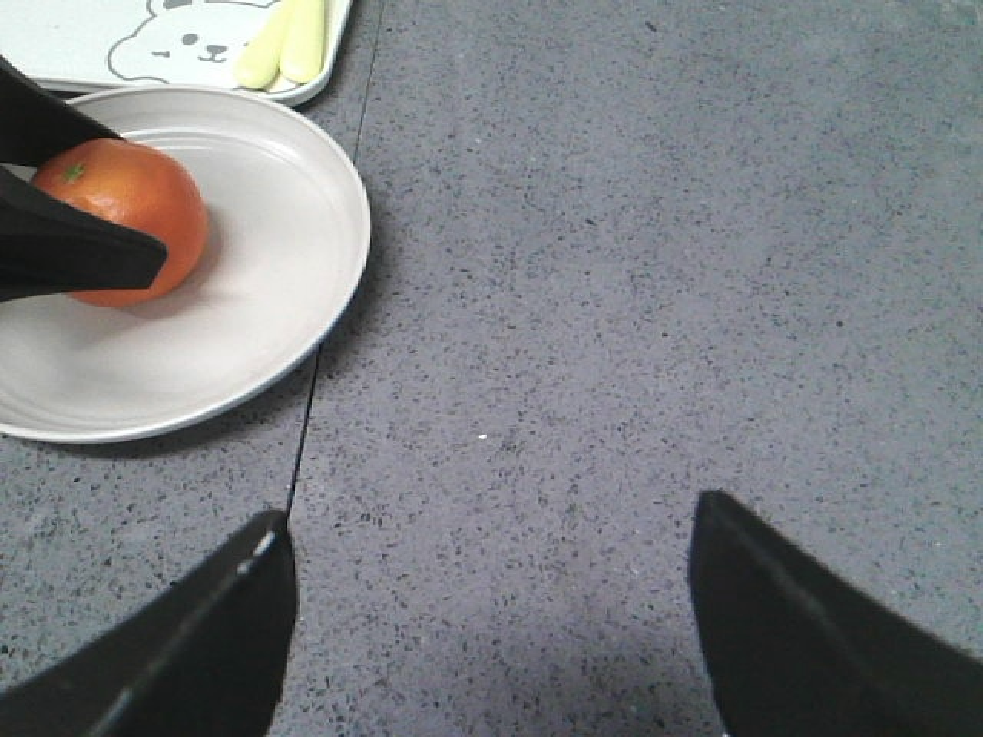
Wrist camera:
Operator: To drag the plate located at (89, 375) toward the centre of the photo, which way should it be pulled, left or right?
1: left 2: right
Robot: 2: right
Operator: Which edge of the photo, right or left, is the plate located at (89, 375) nearer to?
1: left 2: right
Robot: 1: left
